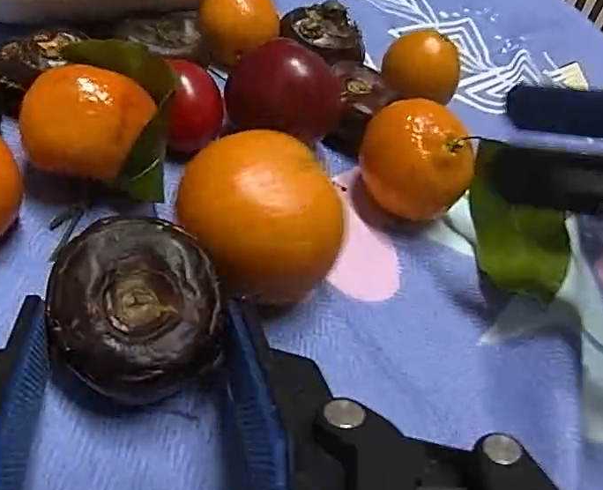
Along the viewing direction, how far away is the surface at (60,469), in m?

Roughly 0.104 m from the viewpoint.

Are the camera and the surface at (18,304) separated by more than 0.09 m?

Yes.

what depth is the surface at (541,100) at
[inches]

7.5 in from the camera.

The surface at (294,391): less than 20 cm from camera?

Yes.

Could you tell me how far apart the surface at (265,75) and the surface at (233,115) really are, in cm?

That's roughly 1.9 cm.

